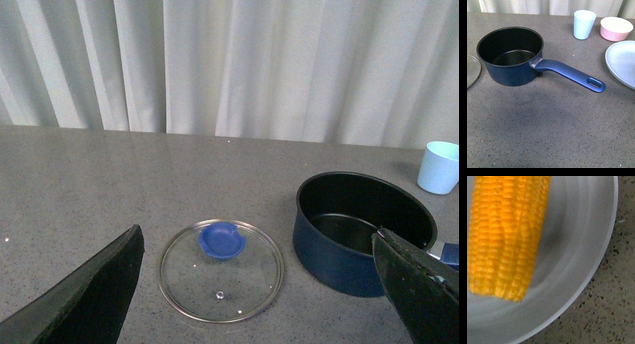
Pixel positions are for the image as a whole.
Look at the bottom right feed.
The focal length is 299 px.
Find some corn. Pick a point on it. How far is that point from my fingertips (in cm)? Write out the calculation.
Where the fingertips would meet: pixel (531, 285), depth ≈ 10.0 cm
Corn: pixel (512, 181), depth ≈ 17.5 cm
Ahead = object depth - fingertip depth = 17.5 - 10.0 = 7.5 cm
Right of the fingertips ≈ -0.5 cm
Down from the fingertips ≈ -4.4 cm
Straight-line distance = √(ahead² + right² + down²) = √(7.5² + (-0.5)² + (-4.4)²) = 8.7 cm
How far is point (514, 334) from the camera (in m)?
0.177
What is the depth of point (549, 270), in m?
0.196
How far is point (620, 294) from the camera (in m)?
0.197
